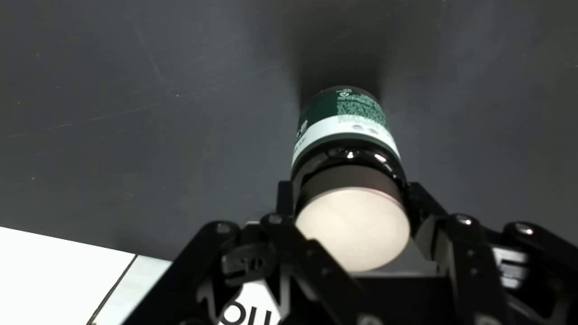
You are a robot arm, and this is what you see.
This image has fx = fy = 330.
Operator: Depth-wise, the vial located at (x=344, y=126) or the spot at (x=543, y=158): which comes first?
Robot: vial located at (x=344, y=126)
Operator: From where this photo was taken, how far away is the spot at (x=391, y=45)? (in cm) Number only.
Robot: 24.0
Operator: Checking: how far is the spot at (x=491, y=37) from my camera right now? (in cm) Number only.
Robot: 23.3
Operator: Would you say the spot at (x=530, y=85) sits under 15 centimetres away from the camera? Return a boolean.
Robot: False
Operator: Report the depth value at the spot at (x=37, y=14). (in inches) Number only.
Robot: 9.7
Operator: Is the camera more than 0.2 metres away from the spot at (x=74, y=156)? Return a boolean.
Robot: True
